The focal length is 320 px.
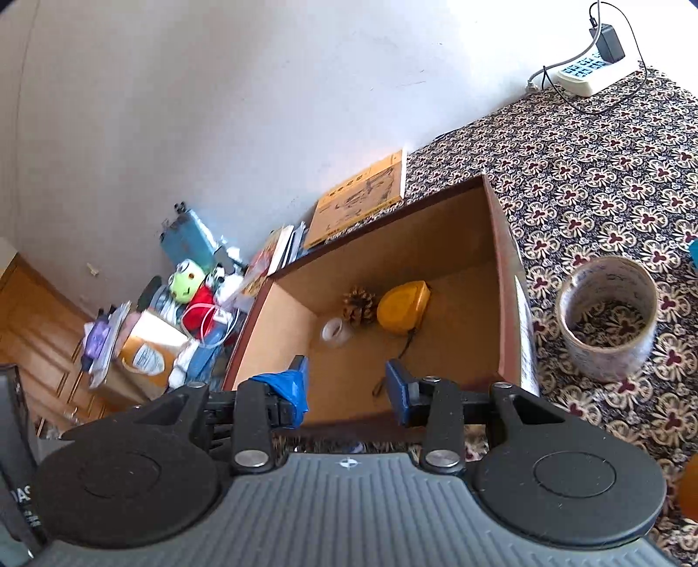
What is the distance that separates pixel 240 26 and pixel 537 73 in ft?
1.86

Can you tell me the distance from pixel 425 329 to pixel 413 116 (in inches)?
18.09

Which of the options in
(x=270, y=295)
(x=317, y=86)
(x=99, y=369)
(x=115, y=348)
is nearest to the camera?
(x=270, y=295)

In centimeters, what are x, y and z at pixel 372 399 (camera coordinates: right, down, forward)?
(2.5, 12.1, 33.2)

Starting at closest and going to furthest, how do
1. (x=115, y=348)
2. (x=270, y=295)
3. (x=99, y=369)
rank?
(x=270, y=295), (x=115, y=348), (x=99, y=369)

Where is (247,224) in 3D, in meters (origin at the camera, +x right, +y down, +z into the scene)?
(-0.294, -0.177, 0.892)

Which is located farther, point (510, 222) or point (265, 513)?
point (510, 222)

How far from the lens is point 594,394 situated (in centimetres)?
18.6

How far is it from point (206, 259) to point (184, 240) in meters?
0.11

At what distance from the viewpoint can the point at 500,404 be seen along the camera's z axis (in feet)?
0.24

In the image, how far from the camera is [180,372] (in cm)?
76.7

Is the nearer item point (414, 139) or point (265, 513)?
point (265, 513)

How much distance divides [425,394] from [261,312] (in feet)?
1.16

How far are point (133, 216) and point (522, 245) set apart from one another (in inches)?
45.69

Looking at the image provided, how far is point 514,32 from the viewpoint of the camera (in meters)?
0.39

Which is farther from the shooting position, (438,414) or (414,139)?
(414,139)

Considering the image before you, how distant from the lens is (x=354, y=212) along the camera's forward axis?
0.62 metres

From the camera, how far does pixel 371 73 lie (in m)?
0.53

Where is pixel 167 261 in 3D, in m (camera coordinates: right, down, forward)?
(-0.694, -0.094, 1.096)

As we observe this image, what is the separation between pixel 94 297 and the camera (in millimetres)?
1556

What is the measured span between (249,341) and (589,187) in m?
0.45

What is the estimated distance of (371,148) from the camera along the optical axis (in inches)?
25.94

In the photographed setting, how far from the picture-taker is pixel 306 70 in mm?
542
